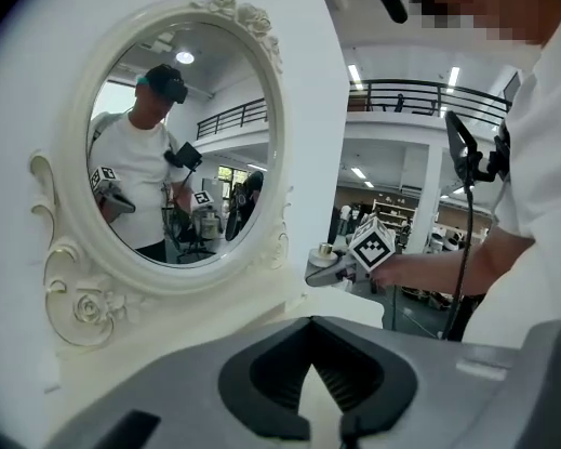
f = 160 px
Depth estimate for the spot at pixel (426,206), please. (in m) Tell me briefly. 2.06 meters or so.
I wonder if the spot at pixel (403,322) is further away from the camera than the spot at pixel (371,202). no
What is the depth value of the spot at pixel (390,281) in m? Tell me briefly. 0.27 meters, roughly.
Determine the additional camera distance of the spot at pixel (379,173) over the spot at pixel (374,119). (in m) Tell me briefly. Depth difference is 1.61 meters.
